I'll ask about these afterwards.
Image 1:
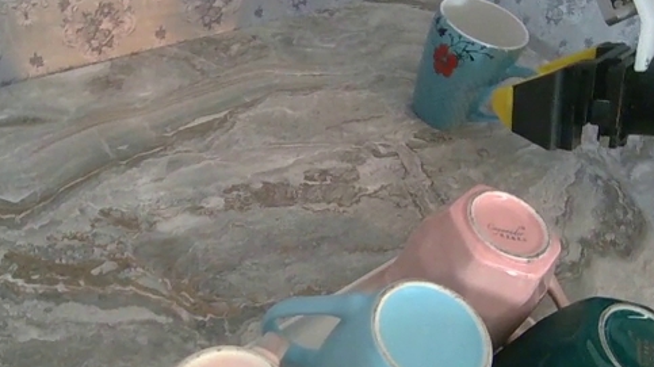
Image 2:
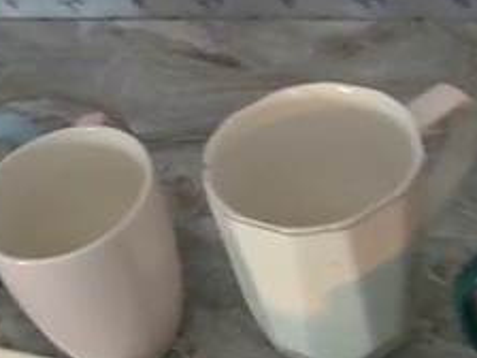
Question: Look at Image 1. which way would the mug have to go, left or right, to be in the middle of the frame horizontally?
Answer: left

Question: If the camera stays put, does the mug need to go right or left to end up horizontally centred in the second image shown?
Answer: left

